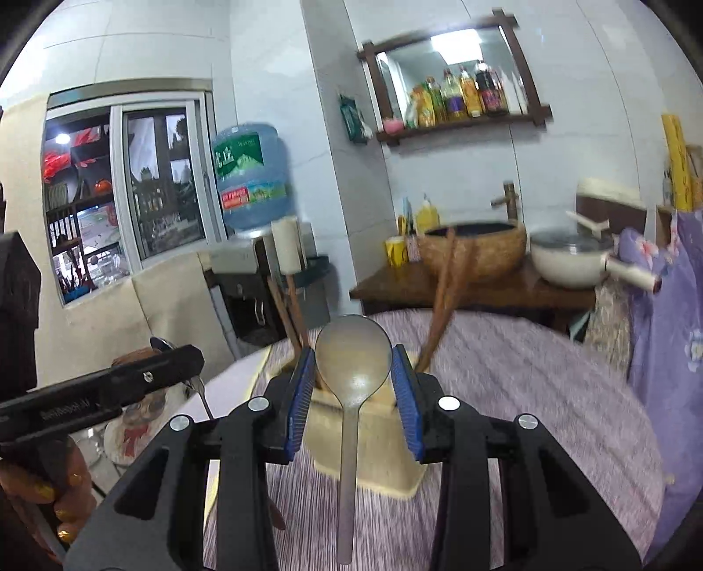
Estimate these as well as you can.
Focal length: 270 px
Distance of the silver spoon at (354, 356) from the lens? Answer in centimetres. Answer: 12.8 centimetres
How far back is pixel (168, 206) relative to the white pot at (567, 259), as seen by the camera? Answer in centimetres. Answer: 37.4 centimetres
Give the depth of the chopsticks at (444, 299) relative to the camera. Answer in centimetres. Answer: 19.7 centimetres
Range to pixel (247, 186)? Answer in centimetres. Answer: 81.0 centimetres
